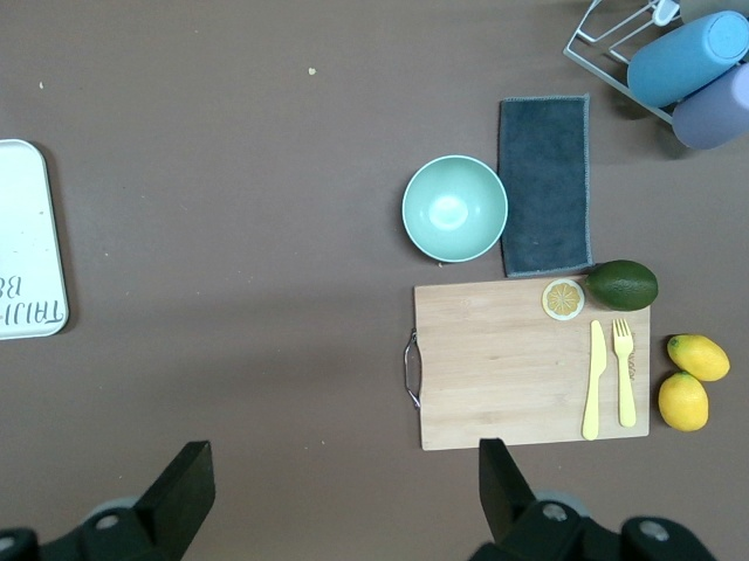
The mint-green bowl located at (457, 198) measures 132 mm across.
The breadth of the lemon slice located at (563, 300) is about 59 mm.
